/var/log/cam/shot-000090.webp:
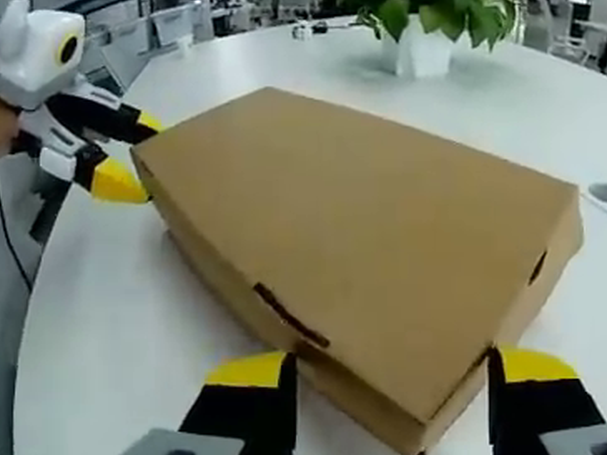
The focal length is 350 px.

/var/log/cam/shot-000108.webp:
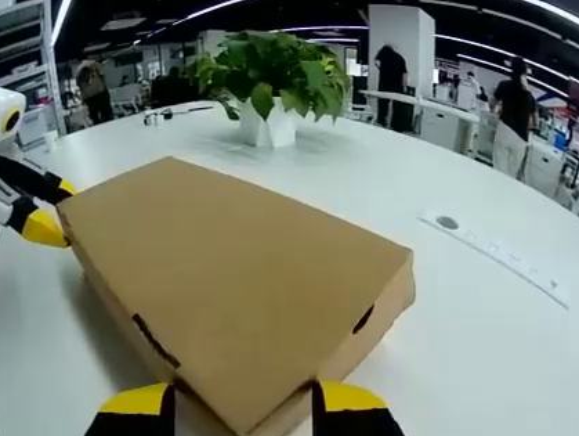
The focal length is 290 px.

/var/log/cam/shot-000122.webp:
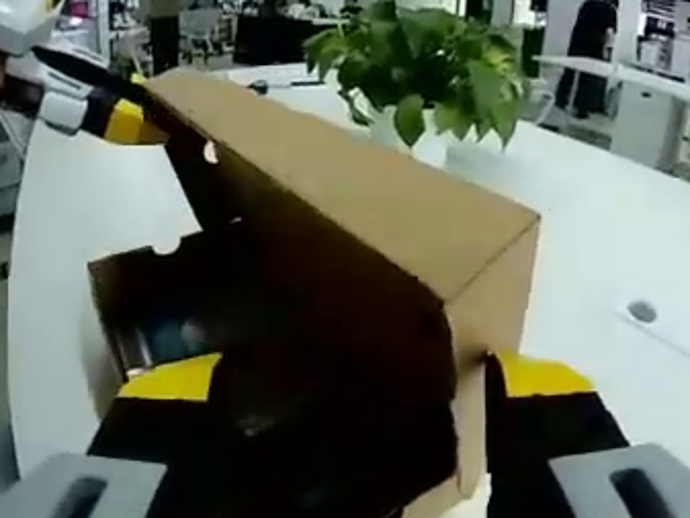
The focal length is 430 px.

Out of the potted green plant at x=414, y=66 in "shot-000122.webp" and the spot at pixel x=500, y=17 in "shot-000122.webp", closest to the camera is the potted green plant at x=414, y=66 in "shot-000122.webp".
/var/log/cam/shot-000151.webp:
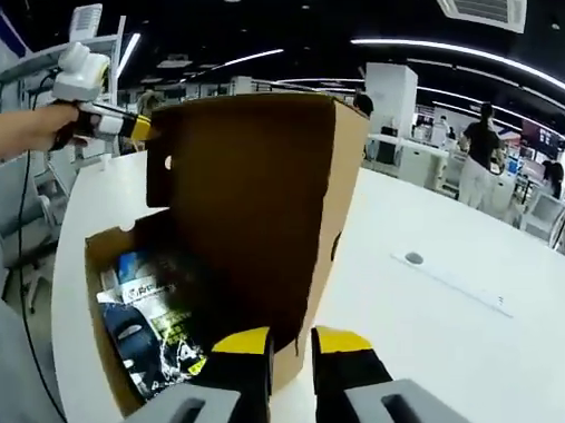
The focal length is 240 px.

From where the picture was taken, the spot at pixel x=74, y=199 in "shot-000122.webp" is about 61 centimeters away.
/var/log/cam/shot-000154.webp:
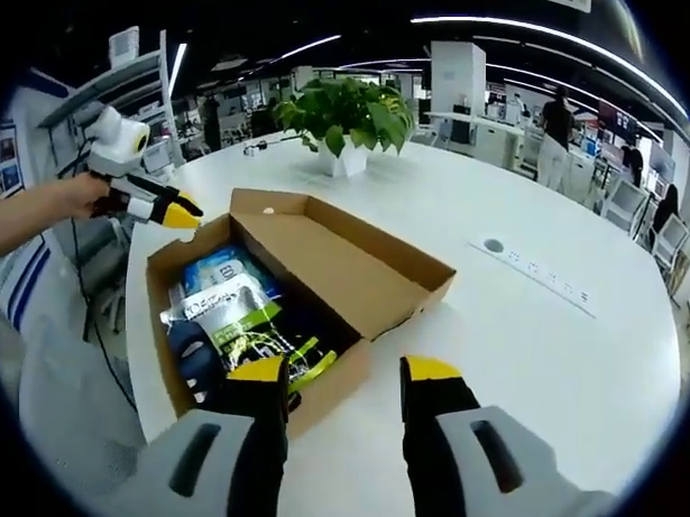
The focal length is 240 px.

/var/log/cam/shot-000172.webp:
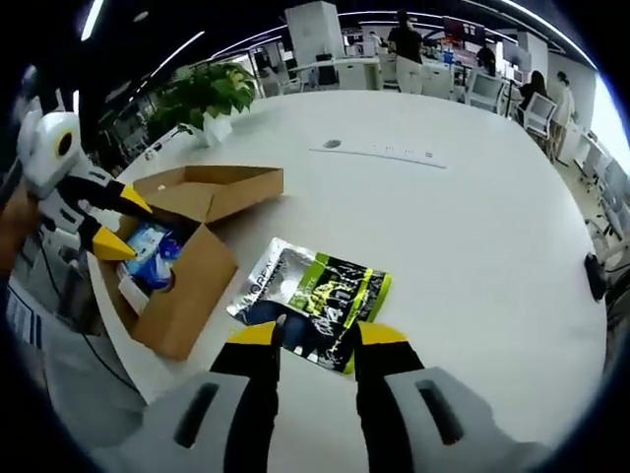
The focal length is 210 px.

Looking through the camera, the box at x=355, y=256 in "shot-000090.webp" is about 14 centimeters away.
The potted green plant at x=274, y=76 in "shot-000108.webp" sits 57 centimeters from the camera.
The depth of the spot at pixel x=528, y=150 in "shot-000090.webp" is 35 centimeters.
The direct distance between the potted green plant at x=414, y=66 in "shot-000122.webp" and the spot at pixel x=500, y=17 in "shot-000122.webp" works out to 585 centimeters.
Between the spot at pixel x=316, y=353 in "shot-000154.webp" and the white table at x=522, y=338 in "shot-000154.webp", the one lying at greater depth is the white table at x=522, y=338 in "shot-000154.webp".
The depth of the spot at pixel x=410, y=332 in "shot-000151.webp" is 25 centimeters.
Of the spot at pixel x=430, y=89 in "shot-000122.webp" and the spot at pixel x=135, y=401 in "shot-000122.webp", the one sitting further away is the spot at pixel x=430, y=89 in "shot-000122.webp".
